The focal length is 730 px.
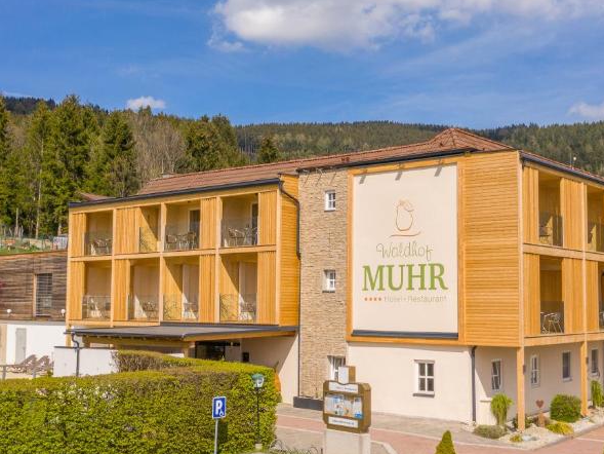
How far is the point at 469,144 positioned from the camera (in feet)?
92.6

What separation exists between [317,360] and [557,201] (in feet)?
34.2

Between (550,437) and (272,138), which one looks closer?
(550,437)

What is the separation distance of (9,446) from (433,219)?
1425cm

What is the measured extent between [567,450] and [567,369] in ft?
25.5

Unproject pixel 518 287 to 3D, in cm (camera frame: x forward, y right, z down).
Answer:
(2115, 638, 177)

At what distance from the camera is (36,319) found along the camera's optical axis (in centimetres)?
3936

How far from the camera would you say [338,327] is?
85.0ft

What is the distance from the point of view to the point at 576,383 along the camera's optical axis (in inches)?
1036

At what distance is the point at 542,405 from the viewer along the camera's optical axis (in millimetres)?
22767

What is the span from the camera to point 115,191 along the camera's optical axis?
2559 inches

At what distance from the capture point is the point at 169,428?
1580cm

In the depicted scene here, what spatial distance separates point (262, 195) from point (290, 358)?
20.4 ft

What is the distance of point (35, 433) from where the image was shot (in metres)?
13.9

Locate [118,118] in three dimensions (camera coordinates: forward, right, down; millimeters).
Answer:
(68856, -16539, -9825)

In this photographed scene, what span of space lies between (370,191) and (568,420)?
992 centimetres

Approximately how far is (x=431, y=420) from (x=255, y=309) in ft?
28.1

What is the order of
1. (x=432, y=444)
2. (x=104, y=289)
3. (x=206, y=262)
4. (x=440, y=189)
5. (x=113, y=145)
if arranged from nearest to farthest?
(x=432, y=444) < (x=440, y=189) < (x=206, y=262) < (x=104, y=289) < (x=113, y=145)

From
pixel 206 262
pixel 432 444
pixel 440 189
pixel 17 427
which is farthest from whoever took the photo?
pixel 206 262

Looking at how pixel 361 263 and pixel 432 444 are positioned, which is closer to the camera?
pixel 432 444

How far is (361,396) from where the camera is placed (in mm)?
15831

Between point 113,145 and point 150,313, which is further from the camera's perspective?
point 113,145

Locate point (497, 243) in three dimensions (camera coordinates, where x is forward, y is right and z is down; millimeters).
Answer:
(21834, 5944, 513)
